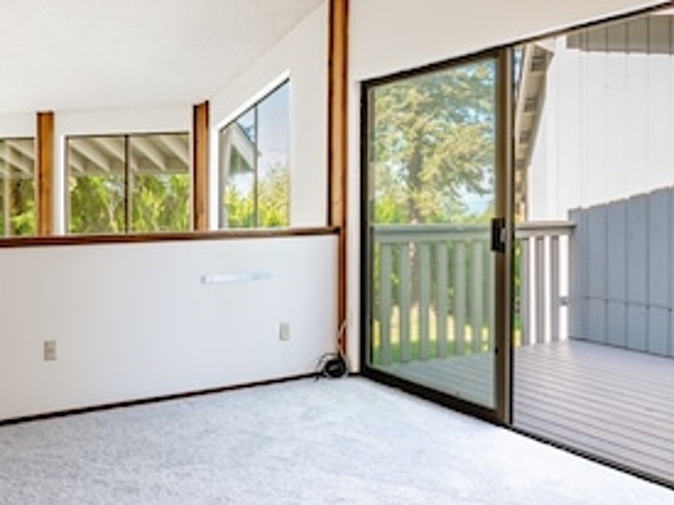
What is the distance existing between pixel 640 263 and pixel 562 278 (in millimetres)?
633

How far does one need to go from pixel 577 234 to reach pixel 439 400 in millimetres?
2456

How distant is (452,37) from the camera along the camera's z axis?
379 centimetres

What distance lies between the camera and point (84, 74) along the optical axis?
6.87 meters

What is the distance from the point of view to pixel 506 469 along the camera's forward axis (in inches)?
123

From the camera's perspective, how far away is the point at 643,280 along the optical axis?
546cm

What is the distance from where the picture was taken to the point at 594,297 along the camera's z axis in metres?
5.81

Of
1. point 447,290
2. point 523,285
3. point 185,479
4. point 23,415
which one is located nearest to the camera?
point 185,479

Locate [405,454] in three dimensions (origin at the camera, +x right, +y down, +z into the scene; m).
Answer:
(0.30, 0.92, 3.26)

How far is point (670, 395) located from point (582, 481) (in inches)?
62.9

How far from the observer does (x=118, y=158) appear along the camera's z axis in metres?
9.00

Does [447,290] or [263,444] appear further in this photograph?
[447,290]

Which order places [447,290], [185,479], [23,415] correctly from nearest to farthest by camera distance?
[185,479] < [23,415] < [447,290]

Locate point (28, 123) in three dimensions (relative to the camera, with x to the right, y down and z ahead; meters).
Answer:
(-4.23, -1.76, 8.81)

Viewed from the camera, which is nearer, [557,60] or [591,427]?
[591,427]

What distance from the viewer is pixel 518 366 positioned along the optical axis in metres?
5.02

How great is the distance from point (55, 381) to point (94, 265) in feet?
2.15

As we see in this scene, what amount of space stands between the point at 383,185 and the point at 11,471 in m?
2.75

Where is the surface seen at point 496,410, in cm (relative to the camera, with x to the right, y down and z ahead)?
(81, 81, 374)

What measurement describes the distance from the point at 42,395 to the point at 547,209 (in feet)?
13.8

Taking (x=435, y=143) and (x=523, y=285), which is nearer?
(x=435, y=143)

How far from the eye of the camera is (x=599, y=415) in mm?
3939

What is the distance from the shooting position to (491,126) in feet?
12.0
